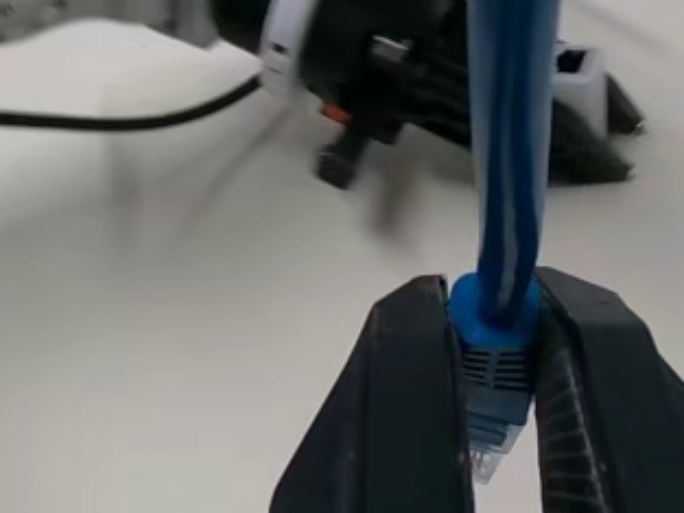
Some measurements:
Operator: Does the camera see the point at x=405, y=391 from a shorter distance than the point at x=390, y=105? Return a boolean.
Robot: true
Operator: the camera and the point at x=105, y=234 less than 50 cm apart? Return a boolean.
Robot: true
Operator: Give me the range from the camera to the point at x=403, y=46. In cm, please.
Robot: 25.1 cm
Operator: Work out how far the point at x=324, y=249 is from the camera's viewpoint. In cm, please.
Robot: 28.2 cm
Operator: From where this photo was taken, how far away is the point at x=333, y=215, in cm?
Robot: 29.1 cm
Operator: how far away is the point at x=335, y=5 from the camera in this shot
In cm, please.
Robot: 25.1 cm
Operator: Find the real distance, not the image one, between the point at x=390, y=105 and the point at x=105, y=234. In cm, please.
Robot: 12.1 cm
